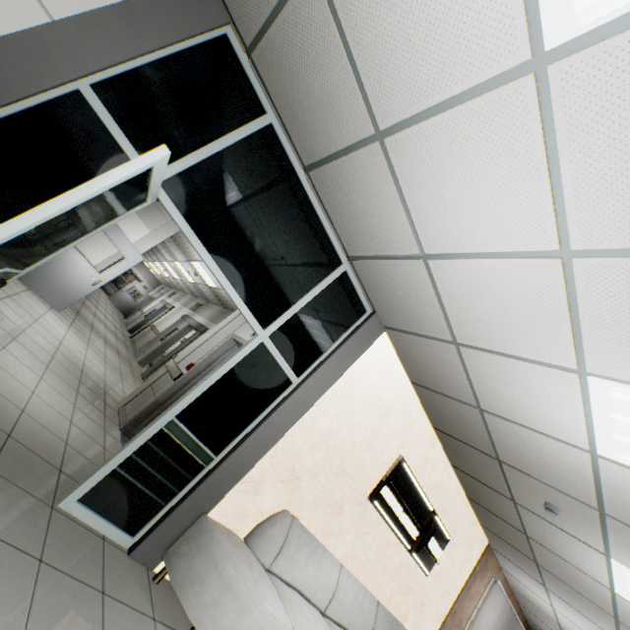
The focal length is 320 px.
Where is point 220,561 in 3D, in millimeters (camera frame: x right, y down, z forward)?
(-766, 2011, 2568)

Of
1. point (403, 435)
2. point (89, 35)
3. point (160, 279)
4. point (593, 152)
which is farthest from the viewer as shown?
point (160, 279)

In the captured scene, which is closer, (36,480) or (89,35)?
(89,35)

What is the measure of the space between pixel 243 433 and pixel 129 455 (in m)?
0.98

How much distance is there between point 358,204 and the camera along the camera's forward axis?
2.82 metres

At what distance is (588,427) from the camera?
8.46ft

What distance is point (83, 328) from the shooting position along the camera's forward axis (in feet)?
25.2

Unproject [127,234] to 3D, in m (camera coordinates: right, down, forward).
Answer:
(-4.40, -1.88, 7.39)

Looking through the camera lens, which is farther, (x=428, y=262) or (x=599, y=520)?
(x=599, y=520)

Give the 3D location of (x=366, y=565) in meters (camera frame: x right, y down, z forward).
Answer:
(0.72, 3.51, 4.41)

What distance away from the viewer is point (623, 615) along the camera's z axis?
13.9ft

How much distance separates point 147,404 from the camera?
493 cm

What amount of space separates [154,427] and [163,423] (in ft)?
0.26

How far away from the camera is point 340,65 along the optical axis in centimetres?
210

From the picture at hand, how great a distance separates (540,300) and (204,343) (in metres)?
5.21

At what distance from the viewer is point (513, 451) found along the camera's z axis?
3.59 m

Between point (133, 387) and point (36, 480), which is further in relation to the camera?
point (133, 387)

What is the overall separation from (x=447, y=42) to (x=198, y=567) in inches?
154

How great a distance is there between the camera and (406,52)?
5.79 feet

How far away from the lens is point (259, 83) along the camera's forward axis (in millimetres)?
2744

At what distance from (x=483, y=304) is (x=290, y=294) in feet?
5.78

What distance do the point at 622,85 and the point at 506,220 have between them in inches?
30.4

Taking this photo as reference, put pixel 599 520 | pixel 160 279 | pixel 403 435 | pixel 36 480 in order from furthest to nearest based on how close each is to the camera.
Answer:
pixel 160 279, pixel 403 435, pixel 599 520, pixel 36 480
